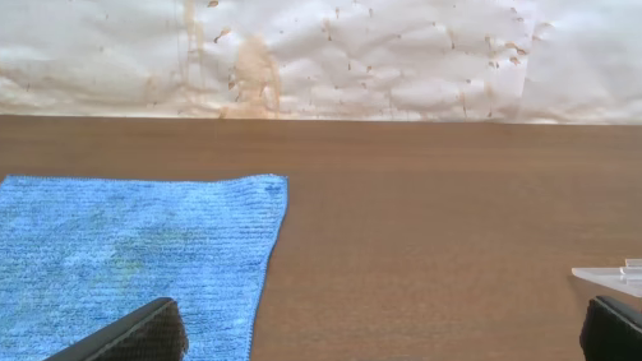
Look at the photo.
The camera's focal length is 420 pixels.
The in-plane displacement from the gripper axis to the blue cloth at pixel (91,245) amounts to 25.9 cm to the left and 14.4 cm down.
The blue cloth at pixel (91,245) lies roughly 35.9 cm from the fingertips.
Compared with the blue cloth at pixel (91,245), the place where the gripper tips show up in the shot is lower.
